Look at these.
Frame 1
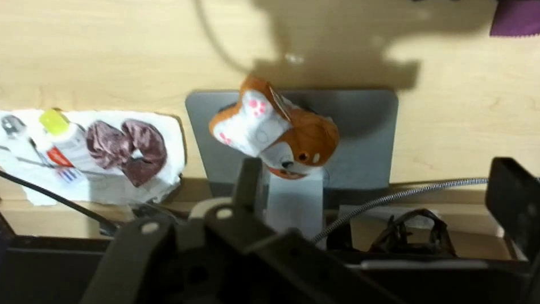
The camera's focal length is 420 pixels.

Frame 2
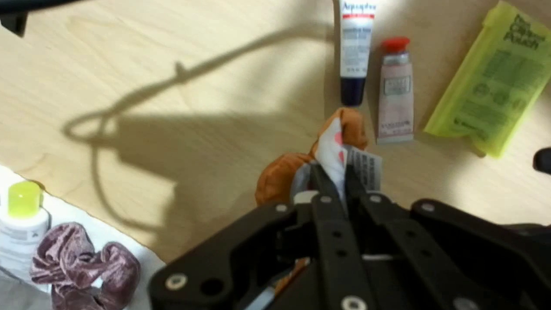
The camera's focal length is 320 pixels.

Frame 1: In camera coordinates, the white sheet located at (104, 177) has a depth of 60.9 centimeters.
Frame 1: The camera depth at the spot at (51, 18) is 44.0 centimeters.
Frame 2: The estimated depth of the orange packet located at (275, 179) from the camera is 16.9 centimeters.
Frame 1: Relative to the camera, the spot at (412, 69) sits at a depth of 43.4 centimeters.
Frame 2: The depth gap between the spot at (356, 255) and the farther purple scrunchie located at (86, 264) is 20.6 centimeters.
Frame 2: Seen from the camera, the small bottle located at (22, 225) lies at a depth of 28.2 centimeters.
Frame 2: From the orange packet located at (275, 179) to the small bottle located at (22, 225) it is 25.4 centimeters.
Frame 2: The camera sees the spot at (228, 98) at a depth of 25.7 centimeters.
